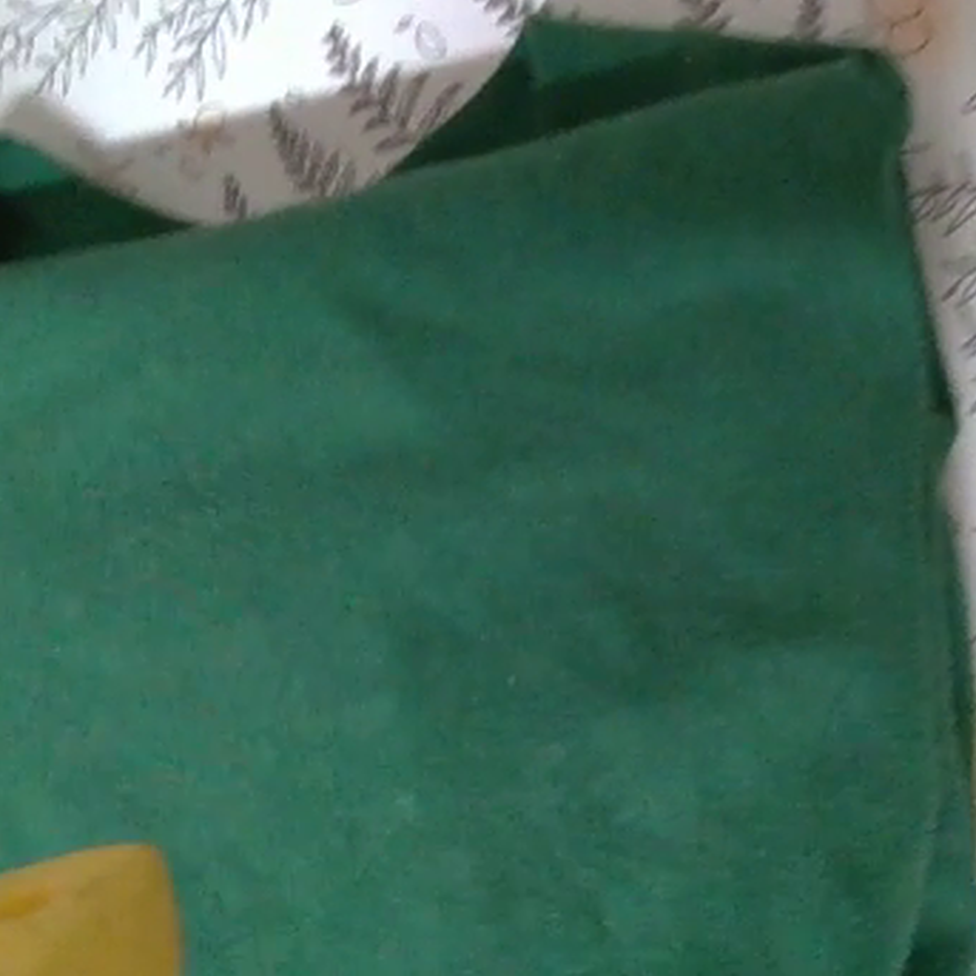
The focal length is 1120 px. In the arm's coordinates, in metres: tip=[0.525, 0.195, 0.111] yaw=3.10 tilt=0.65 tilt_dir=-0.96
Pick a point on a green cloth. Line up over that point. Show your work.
Green cloth: at (442, 553)
Spot straight below the gripper: (758, 765)
Error right in the image ~ -0.049 m
Error up in the image ~ 0.028 m
Image right, in the arm's axes = (cos(yaw), sin(yaw)) = (cos(3.10), sin(3.10)) = (-0.999, 0.042)
Image up, in the arm's axes = (-sin(yaw), cos(yaw)) = (-0.042, -0.999)
Move = error right * image right + error up * image up = -0.049 * (-0.999, 0.042) + 0.028 * (-0.042, -0.999) = (0.048, -0.030) m
New position = tip + move = (0.525, 0.195) + (0.048, -0.030) = (0.573, 0.165) m
Distance to move = sqrt(0.048**2 + (-0.030)**2) = 0.057 m
Lined up already (within 0.02 m)? 0.057 >= 0.02, so no
